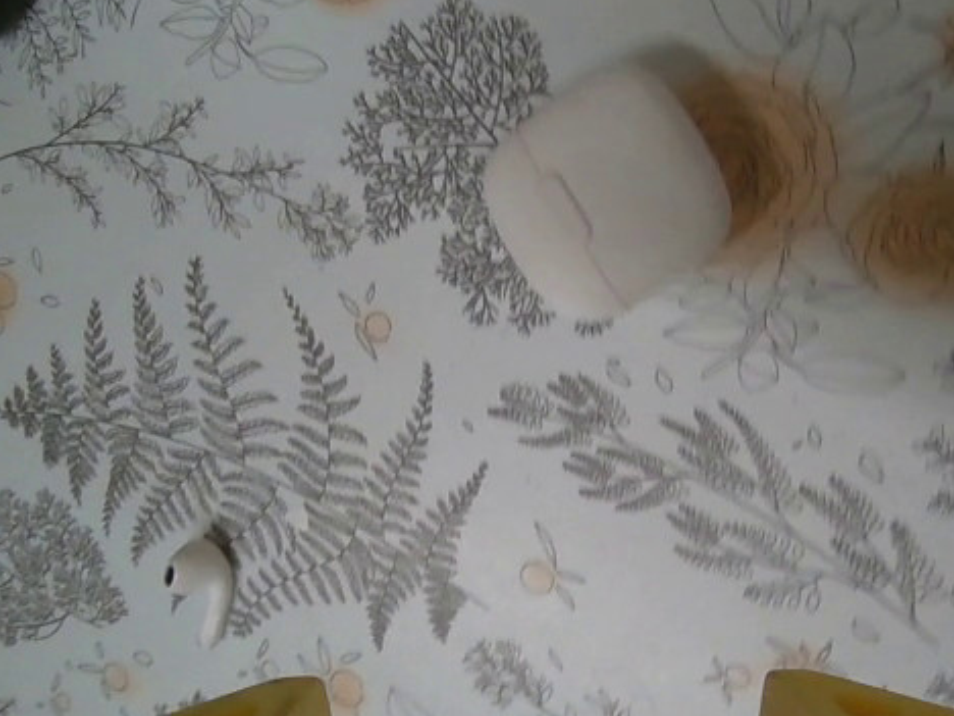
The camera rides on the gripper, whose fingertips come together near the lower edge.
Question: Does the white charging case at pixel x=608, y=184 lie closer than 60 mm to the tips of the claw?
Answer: no

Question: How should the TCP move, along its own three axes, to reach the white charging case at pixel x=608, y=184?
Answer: right by 14 mm / up by 45 mm / forward by 91 mm

